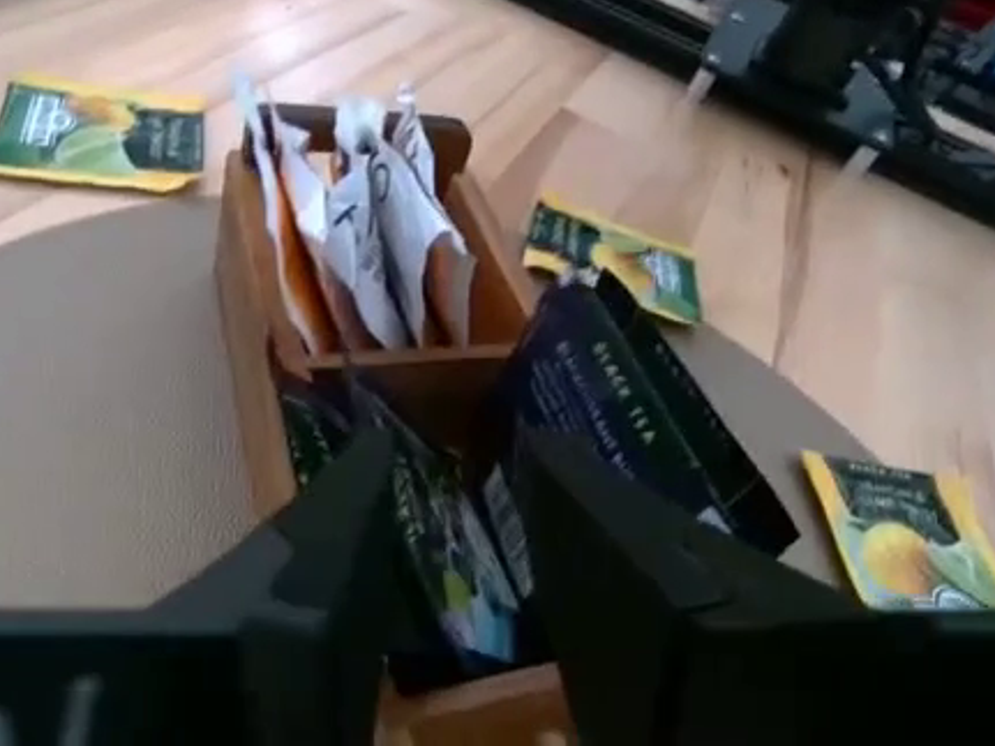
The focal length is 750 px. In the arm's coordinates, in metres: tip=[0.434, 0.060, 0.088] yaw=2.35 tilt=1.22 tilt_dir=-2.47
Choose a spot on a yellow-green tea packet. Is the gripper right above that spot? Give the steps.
Yellow-green tea packet: pixel (575, 239)
Where the gripper would land: (329, 712)
Offset right in the image ≈ 0.089 m
Offset up in the image ≈ 0.196 m
Image right, in the arm's axes = (cos(yaw), sin(yaw)) = (cos(2.35), sin(2.35)) = (-0.703, 0.711)
Image up, in the arm's axes = (-sin(yaw), cos(yaw)) = (-0.711, -0.703)
Move = offset right × image right + offset up × image up = 0.089 × (-0.703, 0.711) + 0.196 × (-0.711, -0.703) = (-0.202, -0.075) m
Target = tip + move = (0.434, 0.060) + (-0.202, -0.075) = (0.232, -0.015) m
Distance to move = √((-0.202)² + (-0.075)²) = 0.215 m
Lined up (within 0.02 m)? 0.215 ≥ 0.02, so no
